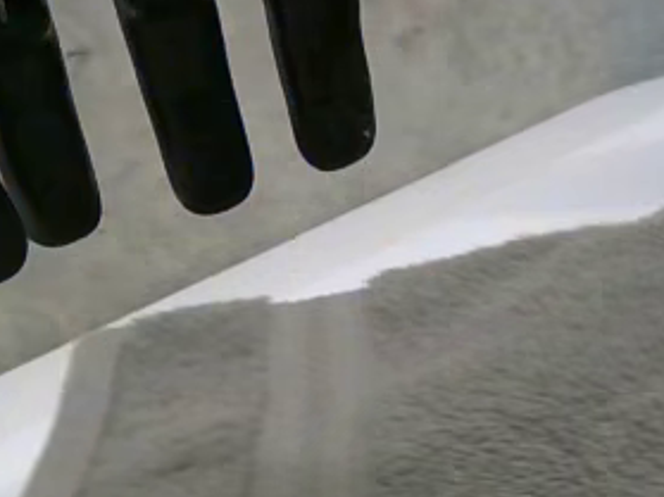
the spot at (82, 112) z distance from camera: 61.6 centimeters
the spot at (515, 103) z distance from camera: 85.3 centimeters
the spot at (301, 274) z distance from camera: 57.9 centimeters
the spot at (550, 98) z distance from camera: 87.9 centimeters
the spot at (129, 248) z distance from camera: 63.0 centimeters
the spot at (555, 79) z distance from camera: 88.5 centimeters
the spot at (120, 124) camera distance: 63.1 centimeters
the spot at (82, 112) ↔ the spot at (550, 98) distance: 45.0 centimeters
